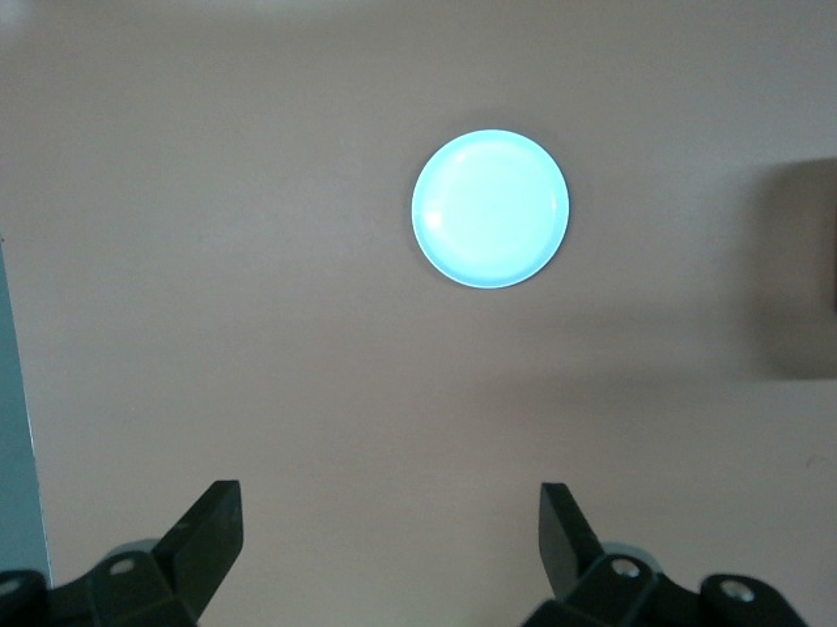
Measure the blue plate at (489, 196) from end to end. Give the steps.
Physical size ~ 18.5 cm
Edge pixels: (490, 129), (490, 288)
Size in the image = 288 - 129 = 159 px
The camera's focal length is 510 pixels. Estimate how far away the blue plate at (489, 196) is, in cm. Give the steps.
Depth = focal length * physical size / size in the image = 510 * 18.5 / 159 = 59.3 cm
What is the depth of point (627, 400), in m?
0.63
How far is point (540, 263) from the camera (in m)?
0.60
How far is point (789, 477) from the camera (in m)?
0.62
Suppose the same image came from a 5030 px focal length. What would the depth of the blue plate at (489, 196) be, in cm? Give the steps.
Depth = focal length * physical size / size in the image = 5030 * 18.5 / 159 = 585.3 cm
